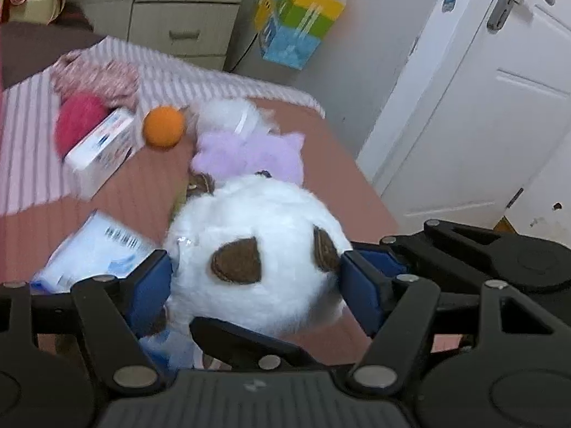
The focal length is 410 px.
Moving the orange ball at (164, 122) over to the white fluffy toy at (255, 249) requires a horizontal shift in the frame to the right.
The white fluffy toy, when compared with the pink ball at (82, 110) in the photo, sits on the right.
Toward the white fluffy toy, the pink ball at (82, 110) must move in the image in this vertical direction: down.
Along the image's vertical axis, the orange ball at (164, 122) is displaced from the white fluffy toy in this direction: up.
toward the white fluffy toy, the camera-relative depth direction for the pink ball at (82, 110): closer
